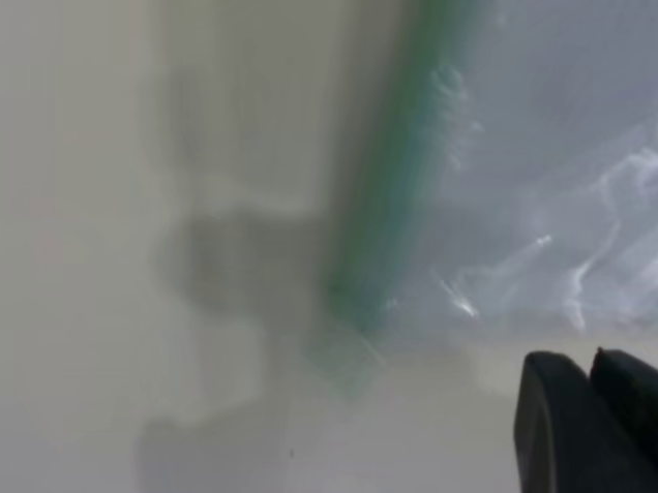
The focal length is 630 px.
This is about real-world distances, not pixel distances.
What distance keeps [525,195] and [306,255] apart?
0.080m

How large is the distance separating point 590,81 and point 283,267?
0.416ft

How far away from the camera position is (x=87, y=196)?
0.213 m

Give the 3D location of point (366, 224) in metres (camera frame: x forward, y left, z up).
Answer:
(0.221, -0.013, 0.008)

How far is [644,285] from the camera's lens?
0.761 ft

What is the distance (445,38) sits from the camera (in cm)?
22.4

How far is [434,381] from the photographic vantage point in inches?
8.63

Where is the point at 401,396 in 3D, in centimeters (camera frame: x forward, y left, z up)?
(21.8, -2.5, -5.2)

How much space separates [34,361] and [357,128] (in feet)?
0.435

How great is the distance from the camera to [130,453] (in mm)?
212

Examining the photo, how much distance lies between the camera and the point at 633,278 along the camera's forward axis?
0.231m

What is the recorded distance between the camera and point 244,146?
0.219m

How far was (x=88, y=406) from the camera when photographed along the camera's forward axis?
0.211 metres

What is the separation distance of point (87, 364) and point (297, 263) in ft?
0.251

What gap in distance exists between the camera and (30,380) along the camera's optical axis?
0.210 m

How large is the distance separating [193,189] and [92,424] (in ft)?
0.278

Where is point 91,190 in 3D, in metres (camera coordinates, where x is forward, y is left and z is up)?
(0.214, 0.079, 0.019)

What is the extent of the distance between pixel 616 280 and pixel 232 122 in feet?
0.487
